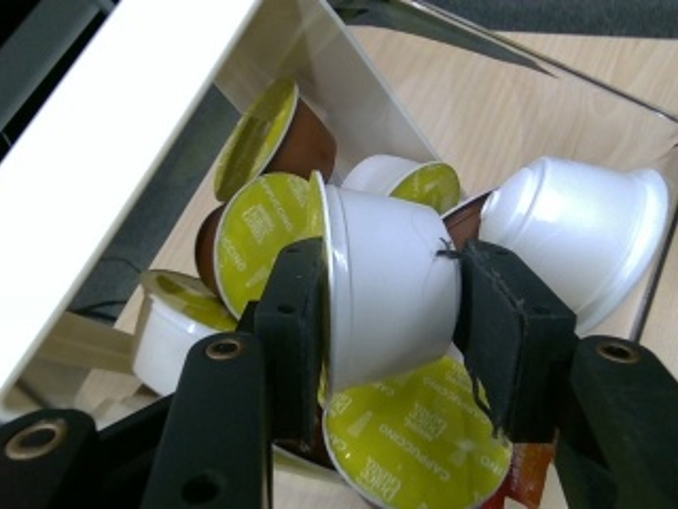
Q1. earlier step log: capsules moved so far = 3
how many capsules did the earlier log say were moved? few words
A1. 3 capsules

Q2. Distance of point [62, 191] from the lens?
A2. about 0.123 metres

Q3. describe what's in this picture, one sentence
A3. A black two-jaw gripper holds a white coffee capsule above a pile of white and brown capsules with yellow-green lids in a container.

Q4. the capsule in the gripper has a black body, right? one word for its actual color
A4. White

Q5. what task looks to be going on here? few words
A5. Picking up a coffee capsule

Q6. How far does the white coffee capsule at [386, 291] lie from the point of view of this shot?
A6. about 0.093 metres

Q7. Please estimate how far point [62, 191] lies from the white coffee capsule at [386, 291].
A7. about 0.091 metres

